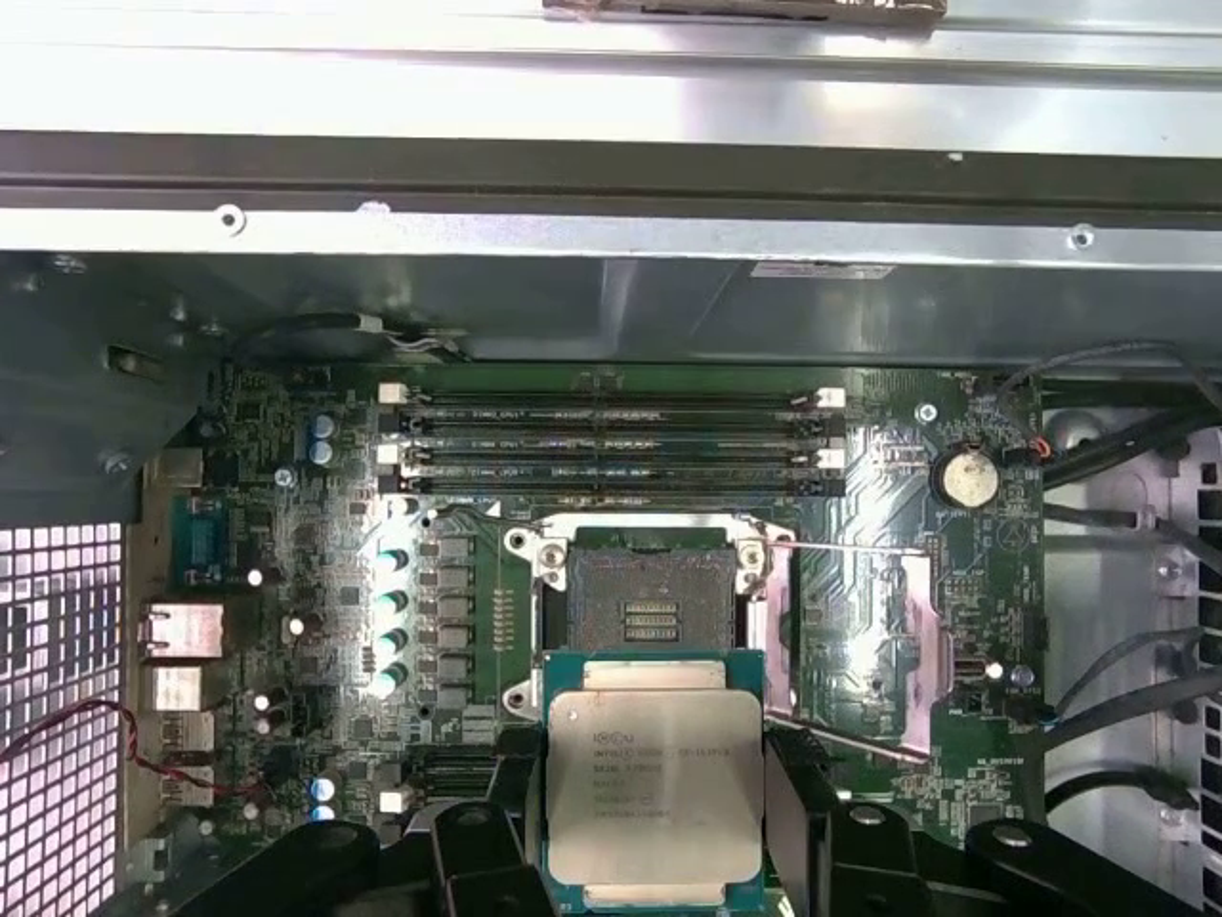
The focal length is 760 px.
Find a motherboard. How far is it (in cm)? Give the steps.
Position in the image: (396, 533)
Edges: (145, 614), (1040, 595)
Size in the image = √((1040 - 145)² + (614 - 595)²) = 895 px
Actual size ≈ 30.6 cm
Depth = focal length × actual size / size in the image = 760 × 30.6 / 895 = 26.0 cm
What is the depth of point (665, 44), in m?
0.298
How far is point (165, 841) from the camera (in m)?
0.237
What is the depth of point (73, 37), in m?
0.285
